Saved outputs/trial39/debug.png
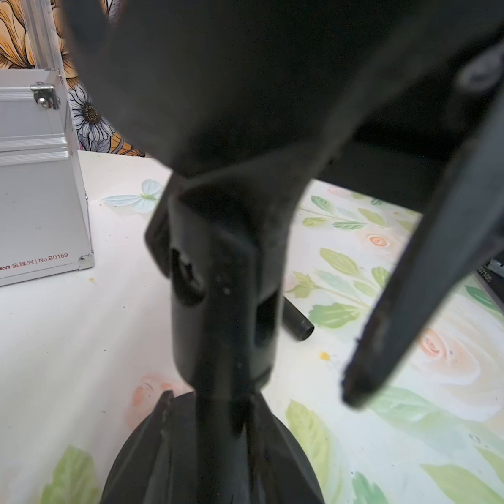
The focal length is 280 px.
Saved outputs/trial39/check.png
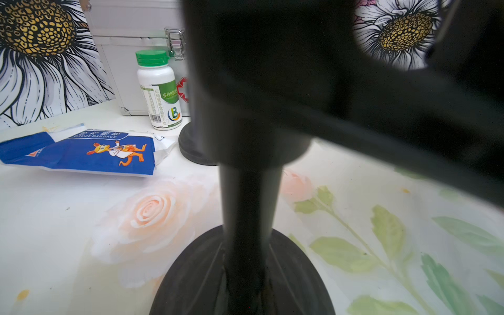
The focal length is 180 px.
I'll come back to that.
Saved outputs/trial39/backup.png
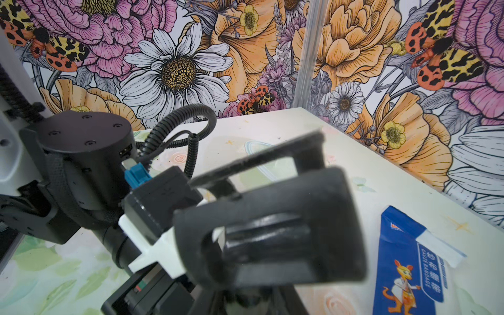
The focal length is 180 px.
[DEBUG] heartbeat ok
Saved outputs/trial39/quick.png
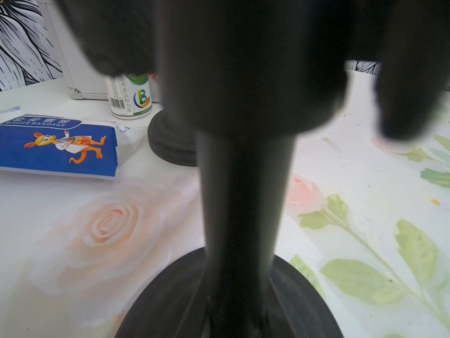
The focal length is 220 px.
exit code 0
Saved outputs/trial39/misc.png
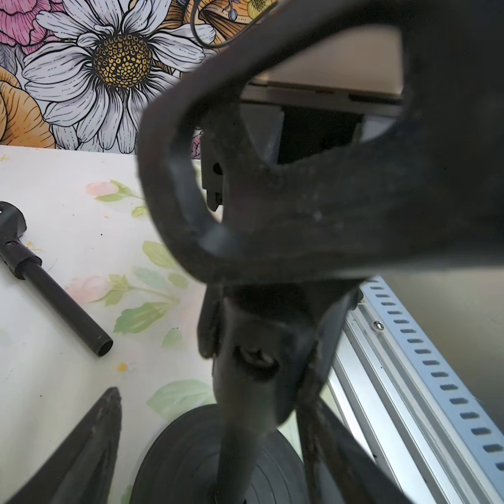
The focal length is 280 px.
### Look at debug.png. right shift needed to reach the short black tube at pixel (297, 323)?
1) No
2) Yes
2

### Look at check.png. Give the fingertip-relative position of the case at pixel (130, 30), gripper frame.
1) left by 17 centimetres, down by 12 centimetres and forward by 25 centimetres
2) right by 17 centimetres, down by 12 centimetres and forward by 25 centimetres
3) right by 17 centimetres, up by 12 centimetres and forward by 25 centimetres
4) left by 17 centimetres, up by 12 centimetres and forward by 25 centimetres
4

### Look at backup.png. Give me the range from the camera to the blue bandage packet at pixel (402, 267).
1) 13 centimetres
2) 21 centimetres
2

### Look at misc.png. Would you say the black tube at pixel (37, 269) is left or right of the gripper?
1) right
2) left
2

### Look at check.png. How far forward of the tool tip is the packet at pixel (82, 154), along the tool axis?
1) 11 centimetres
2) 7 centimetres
1

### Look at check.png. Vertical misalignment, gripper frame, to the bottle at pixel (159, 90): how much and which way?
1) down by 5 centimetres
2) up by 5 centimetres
2

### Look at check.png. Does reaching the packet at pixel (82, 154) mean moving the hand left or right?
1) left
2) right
1

